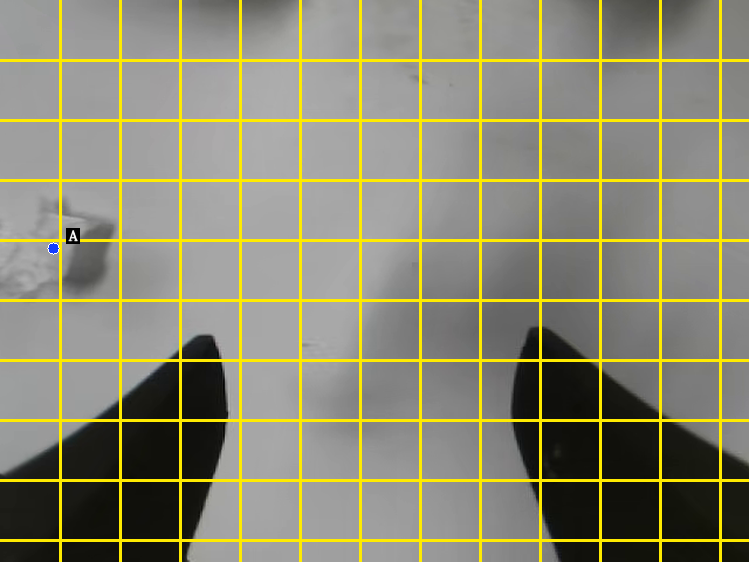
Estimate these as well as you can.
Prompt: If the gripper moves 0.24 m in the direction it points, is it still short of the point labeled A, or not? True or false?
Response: false

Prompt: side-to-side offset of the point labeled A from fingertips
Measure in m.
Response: left: 0.135 m

